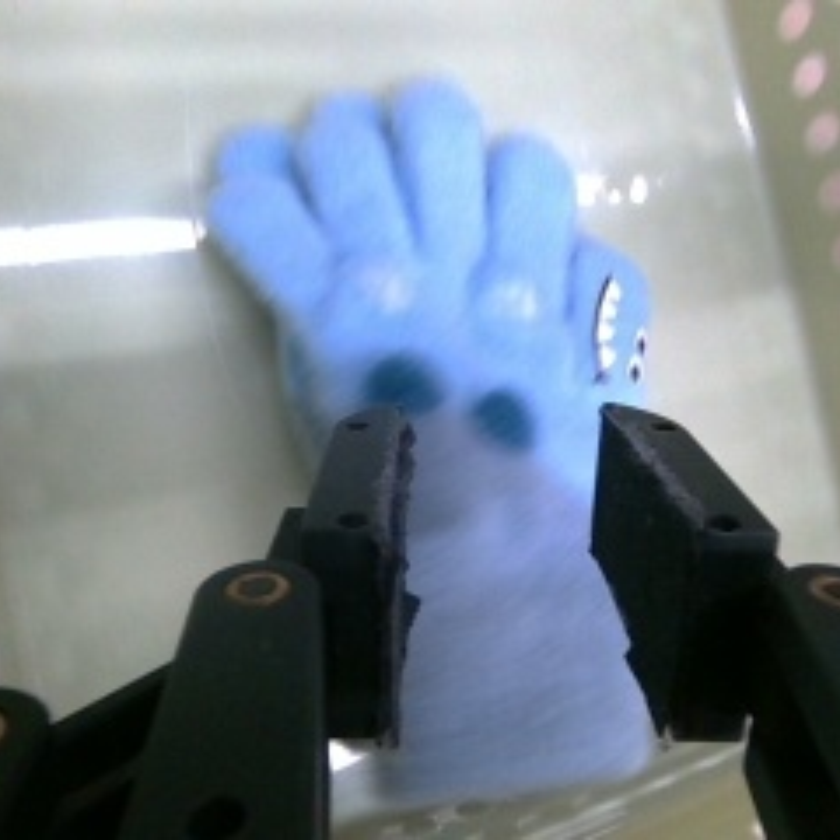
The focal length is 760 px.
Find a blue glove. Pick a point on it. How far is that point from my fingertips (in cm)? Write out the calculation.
Where the fingertips would meet: pixel (502, 470), depth: about 11.4 cm
Blue glove: pixel (460, 313), depth: about 13.4 cm
Ahead = object depth - fingertip depth = 13.4 - 11.4 = 2.0 cm
Right of the fingertips: about -0.6 cm
Down from the fingertips: about -2.6 cm
Total distance = sqrt(ahead^2 + right^2 + down^2) = sqrt(2.0^2 + (-0.6)^2 + (-2.6)^2) = 3.3 cm
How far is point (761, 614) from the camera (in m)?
0.073
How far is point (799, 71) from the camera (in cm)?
19.1
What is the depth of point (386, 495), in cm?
8.2
